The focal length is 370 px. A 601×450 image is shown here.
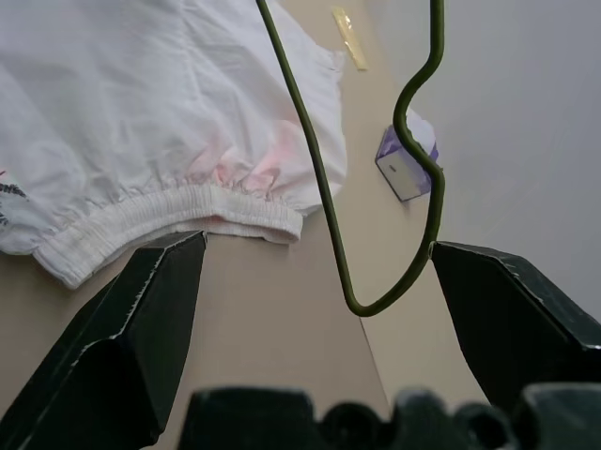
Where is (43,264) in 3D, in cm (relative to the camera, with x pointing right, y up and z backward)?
(-12.2, -2.0, -17.7)

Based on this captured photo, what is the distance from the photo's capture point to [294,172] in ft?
1.20

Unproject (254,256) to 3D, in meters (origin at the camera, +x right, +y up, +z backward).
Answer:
(-0.037, -0.029, -0.332)

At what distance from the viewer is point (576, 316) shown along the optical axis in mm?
61

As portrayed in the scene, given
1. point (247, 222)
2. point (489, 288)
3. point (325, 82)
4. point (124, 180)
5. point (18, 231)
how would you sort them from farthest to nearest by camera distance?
point (325, 82)
point (247, 222)
point (124, 180)
point (18, 231)
point (489, 288)

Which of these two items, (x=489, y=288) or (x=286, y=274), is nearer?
(x=489, y=288)

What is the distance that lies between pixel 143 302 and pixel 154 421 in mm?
22

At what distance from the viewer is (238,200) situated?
0.32m

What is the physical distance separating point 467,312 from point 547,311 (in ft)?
0.07

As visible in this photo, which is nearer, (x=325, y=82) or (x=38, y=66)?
(x=38, y=66)

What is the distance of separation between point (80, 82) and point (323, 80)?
0.38m

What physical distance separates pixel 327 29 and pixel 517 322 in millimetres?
682

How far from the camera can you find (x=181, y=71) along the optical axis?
33.0 centimetres

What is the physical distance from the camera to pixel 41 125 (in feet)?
0.67

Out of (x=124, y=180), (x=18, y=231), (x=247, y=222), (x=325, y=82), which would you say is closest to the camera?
(x=18, y=231)

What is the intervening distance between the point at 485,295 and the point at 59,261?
0.19m

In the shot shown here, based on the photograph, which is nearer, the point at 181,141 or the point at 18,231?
the point at 18,231

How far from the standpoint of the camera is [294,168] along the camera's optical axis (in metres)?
0.37

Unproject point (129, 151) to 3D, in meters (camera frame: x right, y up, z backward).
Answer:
(-0.112, 0.048, -0.246)

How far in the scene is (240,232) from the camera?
1.049 feet

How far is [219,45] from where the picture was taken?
14.75 inches

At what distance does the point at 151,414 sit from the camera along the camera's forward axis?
63 mm

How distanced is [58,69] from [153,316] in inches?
8.29
